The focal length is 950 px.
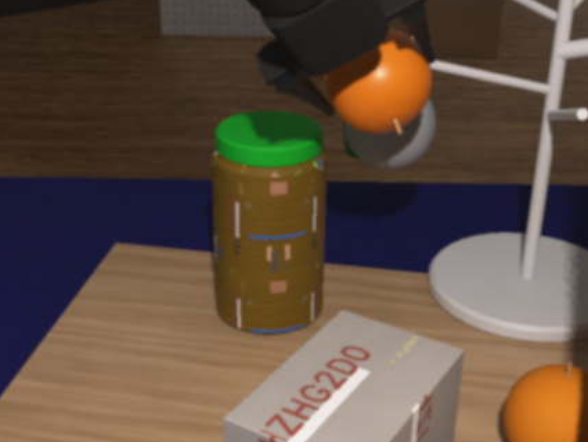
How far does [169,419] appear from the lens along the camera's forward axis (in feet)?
2.044

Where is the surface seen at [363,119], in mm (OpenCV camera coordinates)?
(41, -60, 566)

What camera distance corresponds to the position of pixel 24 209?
0.903 m

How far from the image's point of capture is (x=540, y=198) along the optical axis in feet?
2.409

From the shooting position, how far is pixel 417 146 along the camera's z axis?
666mm

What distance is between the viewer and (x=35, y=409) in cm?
63.0

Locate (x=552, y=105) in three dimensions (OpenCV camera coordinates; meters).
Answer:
(0.191, -0.085, 0.701)

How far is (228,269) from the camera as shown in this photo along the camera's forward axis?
0.695 m

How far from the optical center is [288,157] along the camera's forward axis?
2.129 ft

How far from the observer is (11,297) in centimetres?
76.0

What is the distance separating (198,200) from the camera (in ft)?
3.040
